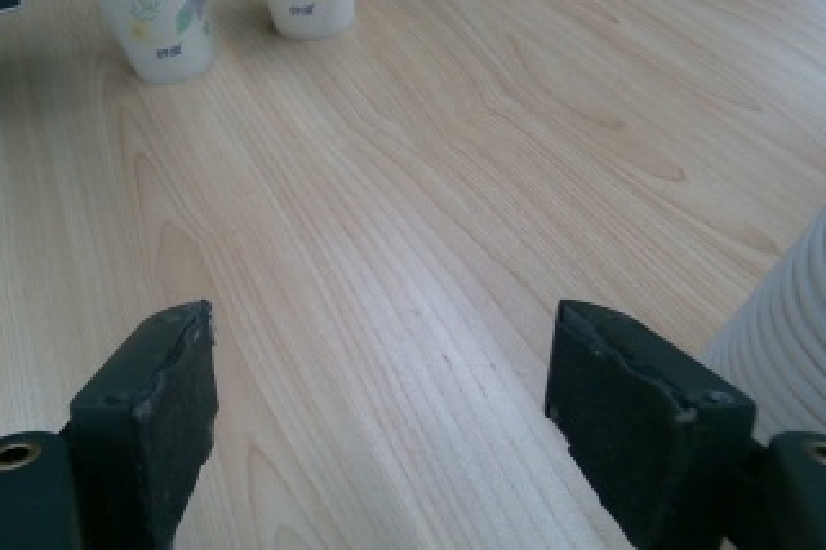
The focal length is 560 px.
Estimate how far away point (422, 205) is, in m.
0.262
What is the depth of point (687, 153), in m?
0.262
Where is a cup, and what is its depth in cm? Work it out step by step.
Pixel: (161, 29)
Edge pixels: (120, 41), (212, 41)
Apparent size = 212 − 120 = 92 px
Physical size ≈ 5.3 cm
Depth = focal length × physical size ÷ apparent size = 560 × 5.3 ÷ 92 = 32.3 cm
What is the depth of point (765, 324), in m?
0.144
